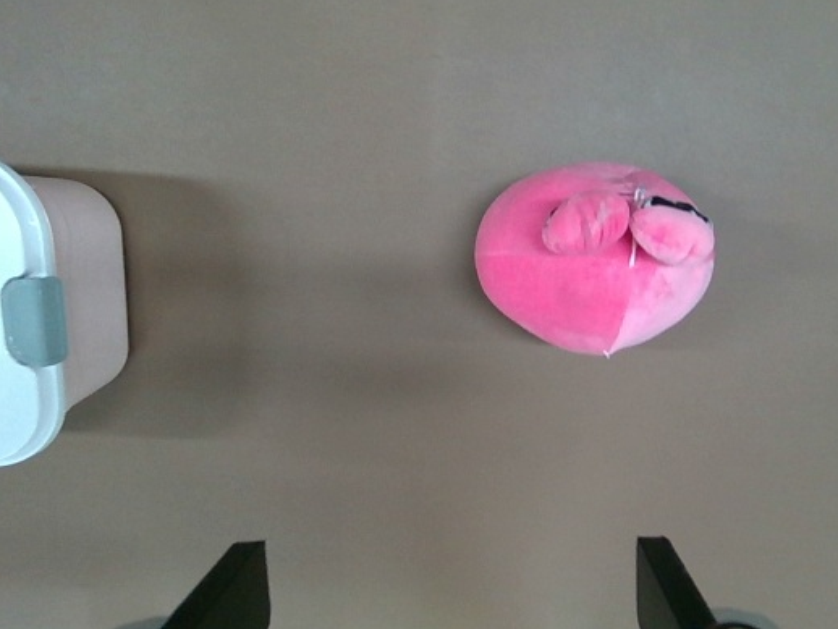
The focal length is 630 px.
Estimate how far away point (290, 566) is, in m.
0.658
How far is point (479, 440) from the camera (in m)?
0.620
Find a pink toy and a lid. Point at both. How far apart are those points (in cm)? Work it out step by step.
Pink toy: at (592, 251), depth ≈ 40.7 cm
Lid: at (16, 288), depth ≈ 43.6 cm
Gap in the image plane ≈ 40.0 cm
Depth gap = 43.6 − 40.7 = 2.9 cm
Total distance = √(gap in the image plane² + depth gap²) = √(40.0² + 2.9²) = 40.1 cm
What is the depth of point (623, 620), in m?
0.661
